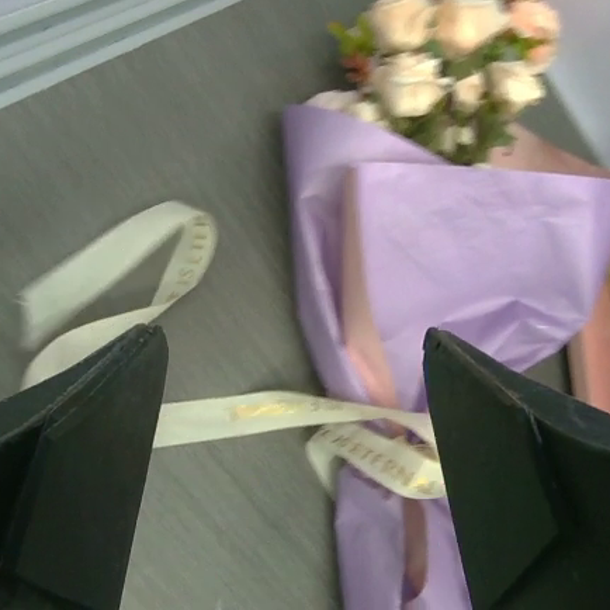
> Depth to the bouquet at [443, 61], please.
15 inches
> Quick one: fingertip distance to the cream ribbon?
8 inches
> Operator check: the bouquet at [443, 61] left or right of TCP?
Right
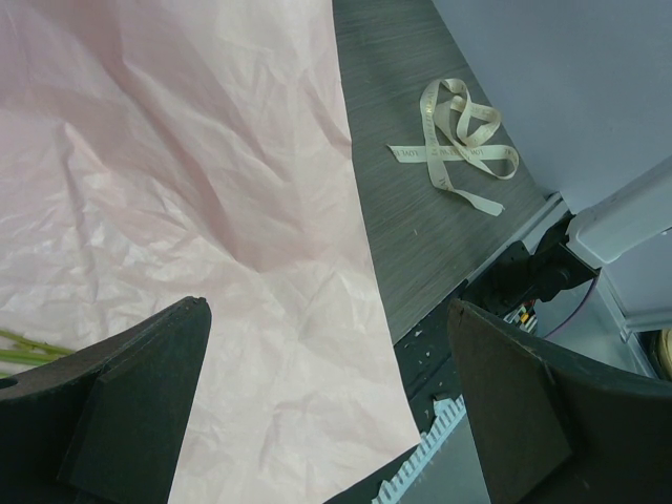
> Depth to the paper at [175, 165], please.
14 inches
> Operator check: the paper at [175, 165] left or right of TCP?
Left
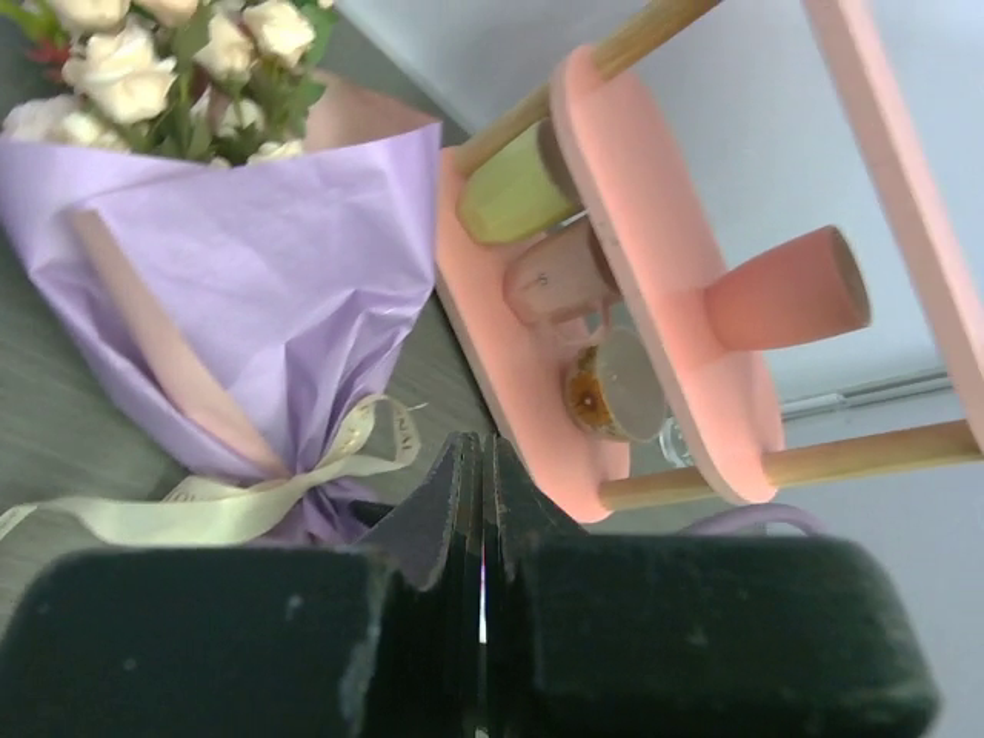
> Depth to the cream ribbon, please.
12 inches
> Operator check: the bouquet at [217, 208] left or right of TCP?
Left
